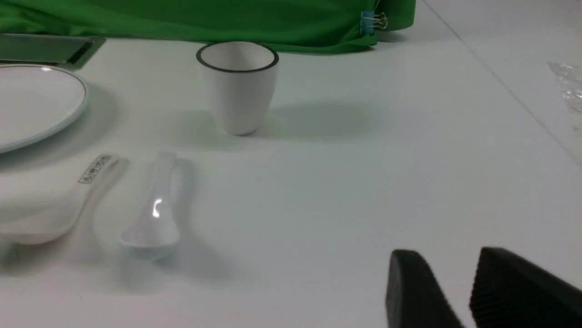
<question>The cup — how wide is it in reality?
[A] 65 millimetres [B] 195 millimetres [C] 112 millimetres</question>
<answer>A</answer>
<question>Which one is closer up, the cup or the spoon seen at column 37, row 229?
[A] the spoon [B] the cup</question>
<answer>A</answer>
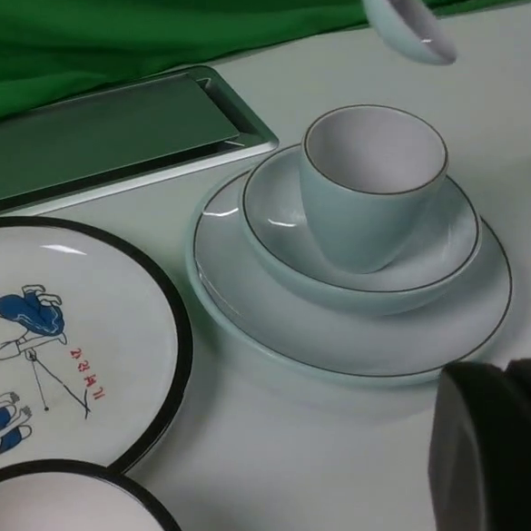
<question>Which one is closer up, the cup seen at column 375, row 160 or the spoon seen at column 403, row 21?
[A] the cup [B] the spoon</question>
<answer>B</answer>
